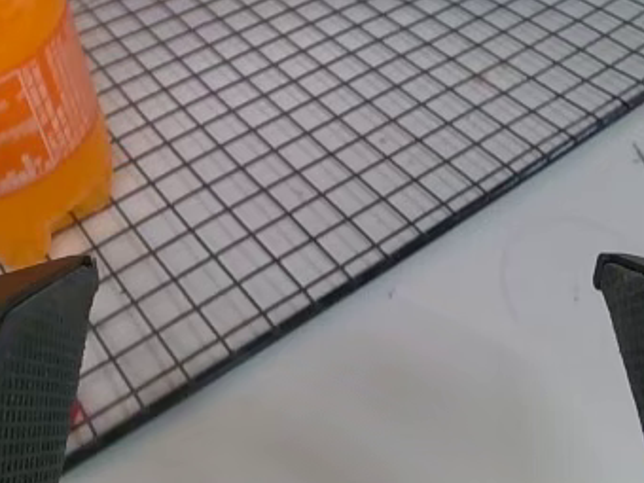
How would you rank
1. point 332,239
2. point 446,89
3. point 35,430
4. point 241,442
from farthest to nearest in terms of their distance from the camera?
point 446,89, point 332,239, point 241,442, point 35,430

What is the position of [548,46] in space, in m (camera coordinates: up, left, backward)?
(0.069, -0.080, -0.266)

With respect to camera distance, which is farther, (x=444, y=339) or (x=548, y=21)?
(x=548, y=21)

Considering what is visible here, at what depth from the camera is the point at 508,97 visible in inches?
9.83

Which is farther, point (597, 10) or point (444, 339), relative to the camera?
point (597, 10)

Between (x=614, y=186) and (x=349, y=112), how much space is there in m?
0.085

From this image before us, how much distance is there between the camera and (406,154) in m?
0.235

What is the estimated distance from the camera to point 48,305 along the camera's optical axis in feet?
0.285

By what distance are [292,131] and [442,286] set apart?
75mm

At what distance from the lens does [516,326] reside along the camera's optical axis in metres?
0.195

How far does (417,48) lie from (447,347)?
0.401ft

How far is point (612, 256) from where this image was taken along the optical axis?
108 millimetres

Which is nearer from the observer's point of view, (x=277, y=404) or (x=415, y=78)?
(x=277, y=404)

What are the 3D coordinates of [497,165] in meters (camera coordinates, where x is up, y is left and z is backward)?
(0.023, -0.053, -0.230)

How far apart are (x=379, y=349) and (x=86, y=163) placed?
0.094 metres

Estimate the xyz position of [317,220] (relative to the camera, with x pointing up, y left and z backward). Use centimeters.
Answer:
(0.6, 0.2, -22.0)

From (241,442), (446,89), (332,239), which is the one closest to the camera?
(241,442)

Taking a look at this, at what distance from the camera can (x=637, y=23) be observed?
0.272 meters

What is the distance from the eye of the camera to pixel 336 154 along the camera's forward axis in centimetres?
23.6

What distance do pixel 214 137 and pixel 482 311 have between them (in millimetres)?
104

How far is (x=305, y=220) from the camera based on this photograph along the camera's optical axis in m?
0.221

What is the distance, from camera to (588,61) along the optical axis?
0.853 feet

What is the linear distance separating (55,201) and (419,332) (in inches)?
4.08
